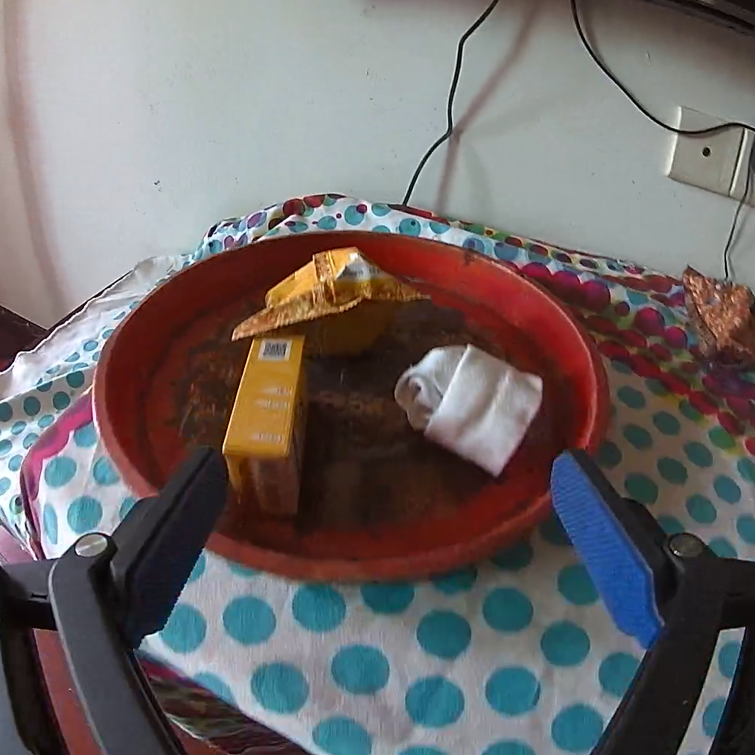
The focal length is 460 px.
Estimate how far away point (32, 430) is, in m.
0.408
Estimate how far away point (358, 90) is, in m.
0.514
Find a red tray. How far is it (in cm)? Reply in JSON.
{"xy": [389, 507], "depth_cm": 22.7}
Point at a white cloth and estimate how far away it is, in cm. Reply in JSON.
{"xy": [468, 399], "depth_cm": 24.5}
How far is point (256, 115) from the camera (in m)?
0.573
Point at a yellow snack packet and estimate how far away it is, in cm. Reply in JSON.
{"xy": [344, 301], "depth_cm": 27.5}
